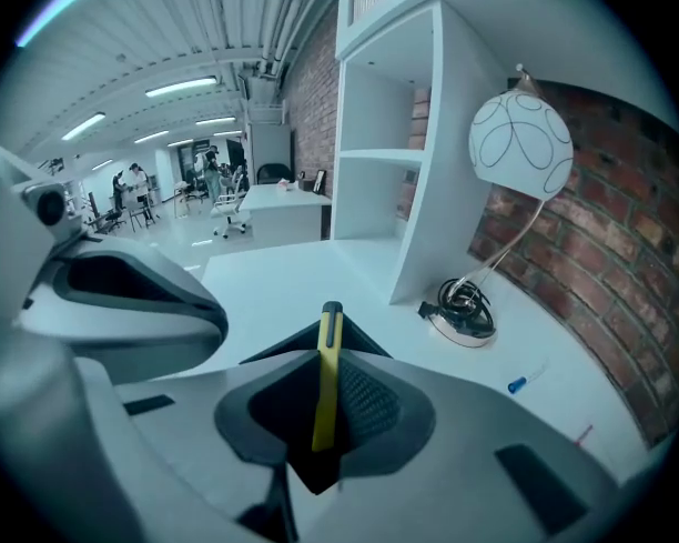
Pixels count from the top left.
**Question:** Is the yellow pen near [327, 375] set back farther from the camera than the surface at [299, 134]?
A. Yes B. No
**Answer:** B.

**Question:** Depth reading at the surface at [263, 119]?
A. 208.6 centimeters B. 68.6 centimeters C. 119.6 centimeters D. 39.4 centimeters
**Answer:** A.

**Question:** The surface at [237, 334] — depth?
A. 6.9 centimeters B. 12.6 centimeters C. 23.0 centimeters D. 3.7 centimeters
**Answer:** C.

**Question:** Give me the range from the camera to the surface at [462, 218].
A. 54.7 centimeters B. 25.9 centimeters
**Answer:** B.

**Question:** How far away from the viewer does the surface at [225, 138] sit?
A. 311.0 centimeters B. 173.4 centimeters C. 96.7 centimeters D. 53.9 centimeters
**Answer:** A.

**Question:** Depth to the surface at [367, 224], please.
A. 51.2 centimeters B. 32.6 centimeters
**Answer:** A.

